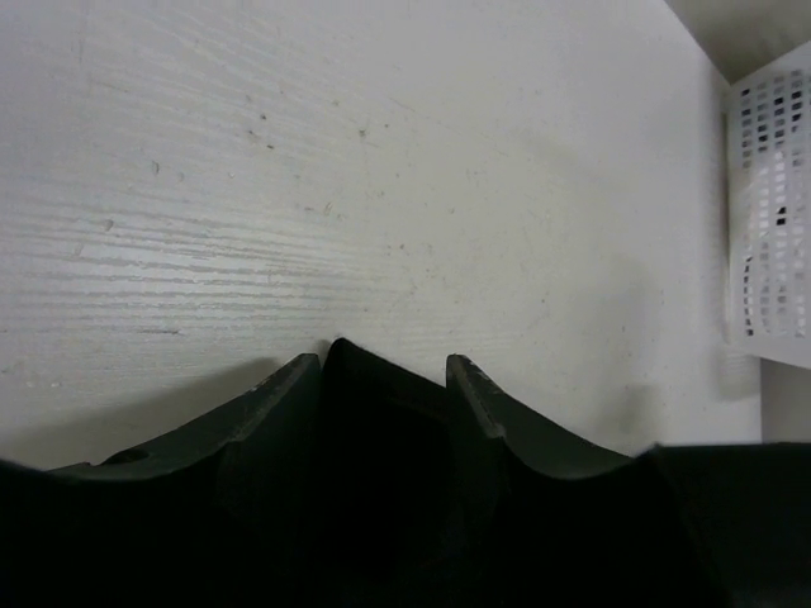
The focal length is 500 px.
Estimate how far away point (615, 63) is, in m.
0.328
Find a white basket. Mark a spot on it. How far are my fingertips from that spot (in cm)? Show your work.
Where the fingertips would meet: at (380, 366), depth ~ 14.9 cm
White basket: at (769, 119), depth ~ 47.0 cm
Ahead = object depth - fingertip depth = 47.0 - 14.9 = 32.1 cm
Right of the fingertips ~ 36.4 cm
Down from the fingertips ~ -20.0 cm
Total distance = sqrt(ahead**2 + right**2 + down**2) = sqrt(32.1**2 + 36.4**2 + (-20.0)**2) = 52.5 cm
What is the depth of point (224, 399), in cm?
14.3
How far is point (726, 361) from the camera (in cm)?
50.0
